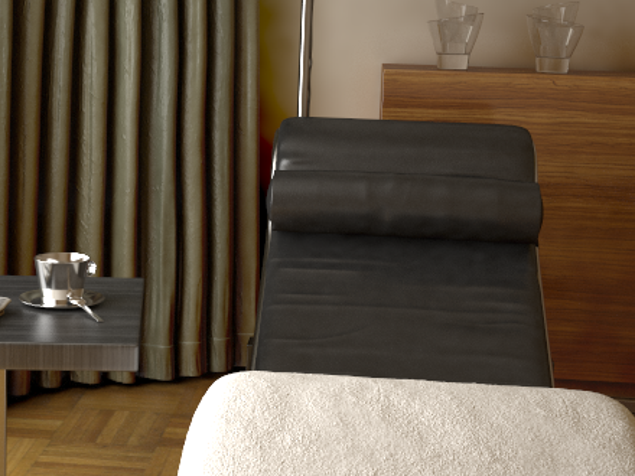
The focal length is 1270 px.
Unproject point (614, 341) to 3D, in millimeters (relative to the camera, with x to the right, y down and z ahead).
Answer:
(784, 272, 3463)

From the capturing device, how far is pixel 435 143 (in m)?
2.82

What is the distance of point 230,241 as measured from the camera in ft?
11.7

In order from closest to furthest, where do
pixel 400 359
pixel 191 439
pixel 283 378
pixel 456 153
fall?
pixel 191 439
pixel 283 378
pixel 400 359
pixel 456 153

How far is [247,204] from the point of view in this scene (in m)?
3.62

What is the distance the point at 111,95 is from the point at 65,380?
81 cm

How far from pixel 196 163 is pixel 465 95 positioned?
748 mm

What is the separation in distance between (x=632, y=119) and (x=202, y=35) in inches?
45.5

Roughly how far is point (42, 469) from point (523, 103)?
5.03 feet

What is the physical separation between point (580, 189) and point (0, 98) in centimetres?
152

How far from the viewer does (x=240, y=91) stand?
358 cm

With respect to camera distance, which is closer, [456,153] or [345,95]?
[456,153]

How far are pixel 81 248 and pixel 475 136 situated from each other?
3.78 feet

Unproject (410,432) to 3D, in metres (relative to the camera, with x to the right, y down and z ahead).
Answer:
(0.12, 0.25, 1.71)

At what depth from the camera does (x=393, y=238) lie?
274cm

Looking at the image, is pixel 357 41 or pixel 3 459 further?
pixel 357 41

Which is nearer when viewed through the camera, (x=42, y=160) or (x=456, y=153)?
(x=456, y=153)

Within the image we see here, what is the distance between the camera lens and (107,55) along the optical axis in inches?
130

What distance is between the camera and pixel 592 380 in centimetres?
348

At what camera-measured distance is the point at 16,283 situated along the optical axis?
92.7 inches

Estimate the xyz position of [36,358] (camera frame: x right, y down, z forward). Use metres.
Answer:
(-0.43, 0.19, 1.96)

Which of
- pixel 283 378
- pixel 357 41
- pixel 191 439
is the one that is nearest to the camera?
pixel 191 439

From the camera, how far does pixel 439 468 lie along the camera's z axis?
1.64 meters
